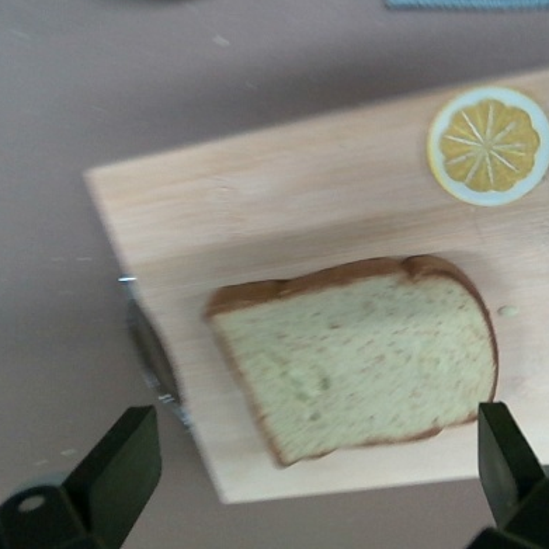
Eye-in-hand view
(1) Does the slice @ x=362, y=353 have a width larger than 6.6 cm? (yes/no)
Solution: Yes.
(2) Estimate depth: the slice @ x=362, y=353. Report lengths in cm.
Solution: Around 29.0 cm.
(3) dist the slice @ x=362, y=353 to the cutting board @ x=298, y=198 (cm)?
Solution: Around 8.9 cm.
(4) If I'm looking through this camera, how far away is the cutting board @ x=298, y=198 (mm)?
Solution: Around 278 mm.
